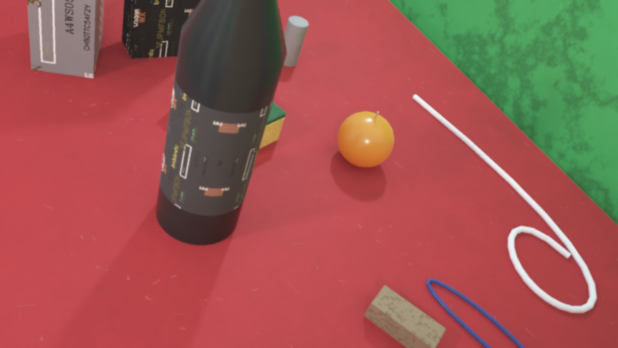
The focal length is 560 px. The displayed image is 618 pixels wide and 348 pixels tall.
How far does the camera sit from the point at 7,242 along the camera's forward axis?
443 mm

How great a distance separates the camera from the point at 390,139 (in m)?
0.608

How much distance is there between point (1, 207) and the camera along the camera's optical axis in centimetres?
46.4

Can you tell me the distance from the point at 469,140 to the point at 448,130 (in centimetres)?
3.1

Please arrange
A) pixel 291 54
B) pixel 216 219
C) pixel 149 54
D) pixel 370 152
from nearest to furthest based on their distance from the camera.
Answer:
pixel 216 219
pixel 370 152
pixel 149 54
pixel 291 54

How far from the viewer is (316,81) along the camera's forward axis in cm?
74.2

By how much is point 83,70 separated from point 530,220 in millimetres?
534

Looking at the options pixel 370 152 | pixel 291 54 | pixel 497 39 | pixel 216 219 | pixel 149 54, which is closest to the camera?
pixel 216 219

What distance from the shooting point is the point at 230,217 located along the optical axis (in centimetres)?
48.6

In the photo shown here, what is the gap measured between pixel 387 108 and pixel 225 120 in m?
0.384

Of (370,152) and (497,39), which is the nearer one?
(370,152)

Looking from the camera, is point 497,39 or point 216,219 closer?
point 216,219

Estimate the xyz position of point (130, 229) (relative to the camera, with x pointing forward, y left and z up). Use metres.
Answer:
(0.485, 0.155, -0.048)

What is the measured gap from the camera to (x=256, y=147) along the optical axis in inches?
17.48

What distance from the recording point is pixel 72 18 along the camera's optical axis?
1.854 ft

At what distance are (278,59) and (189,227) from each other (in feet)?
0.568

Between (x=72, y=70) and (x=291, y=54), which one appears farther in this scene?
(x=291, y=54)

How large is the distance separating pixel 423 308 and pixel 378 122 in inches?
8.04

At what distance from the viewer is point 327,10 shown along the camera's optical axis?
2.966 feet

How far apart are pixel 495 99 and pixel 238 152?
2.024 ft

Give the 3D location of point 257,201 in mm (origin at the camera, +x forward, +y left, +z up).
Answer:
(552, 51, -27)

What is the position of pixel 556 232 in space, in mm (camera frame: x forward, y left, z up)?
(645, -286, -67)

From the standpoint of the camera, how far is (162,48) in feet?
2.209
